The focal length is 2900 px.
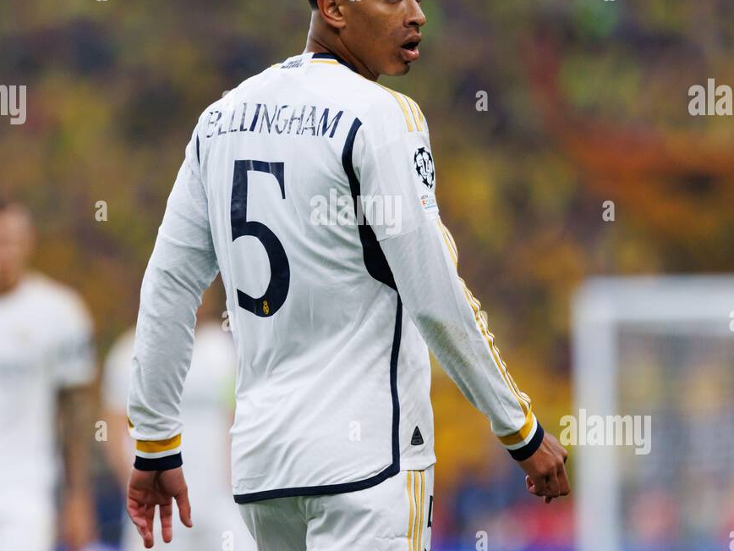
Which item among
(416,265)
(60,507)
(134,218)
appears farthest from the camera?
(134,218)

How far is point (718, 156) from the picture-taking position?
90.9ft

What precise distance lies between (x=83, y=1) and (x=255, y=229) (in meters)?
22.2

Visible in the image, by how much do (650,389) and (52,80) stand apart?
13.4 m

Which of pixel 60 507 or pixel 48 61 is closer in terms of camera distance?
pixel 60 507

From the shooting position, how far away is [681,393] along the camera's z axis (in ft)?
48.2

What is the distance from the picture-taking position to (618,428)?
48.5 feet

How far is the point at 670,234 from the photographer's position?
89.4ft

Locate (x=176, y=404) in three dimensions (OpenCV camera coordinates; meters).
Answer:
(-0.42, 0.28, 6.33)

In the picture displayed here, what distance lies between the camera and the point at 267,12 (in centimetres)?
2802

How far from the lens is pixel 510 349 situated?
25.6m

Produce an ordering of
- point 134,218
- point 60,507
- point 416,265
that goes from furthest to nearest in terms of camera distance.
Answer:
point 134,218, point 60,507, point 416,265

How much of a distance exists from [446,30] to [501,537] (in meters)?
7.56

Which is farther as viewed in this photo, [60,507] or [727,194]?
[727,194]

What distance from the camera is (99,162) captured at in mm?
26764

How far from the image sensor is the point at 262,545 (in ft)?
19.7

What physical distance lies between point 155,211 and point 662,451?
12.4 meters

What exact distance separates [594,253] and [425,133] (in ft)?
67.7

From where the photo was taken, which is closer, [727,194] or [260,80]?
[260,80]

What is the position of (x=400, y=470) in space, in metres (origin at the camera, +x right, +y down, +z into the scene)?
(0.07, 0.38, 5.73)

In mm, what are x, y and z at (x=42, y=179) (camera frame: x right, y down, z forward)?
(-2974, -876, 26545)

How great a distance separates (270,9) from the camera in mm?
28070

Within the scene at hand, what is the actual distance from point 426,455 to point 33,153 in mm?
21124
